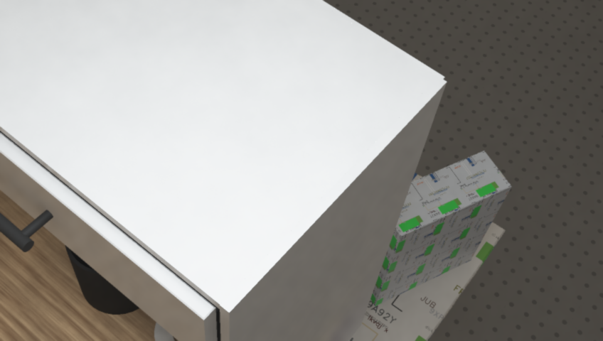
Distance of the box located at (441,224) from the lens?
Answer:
about 38.3 inches
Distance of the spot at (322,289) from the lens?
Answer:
about 29.0 inches
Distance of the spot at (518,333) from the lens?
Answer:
about 69.2 inches
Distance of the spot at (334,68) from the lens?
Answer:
about 25.8 inches
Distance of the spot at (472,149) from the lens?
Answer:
about 79.8 inches
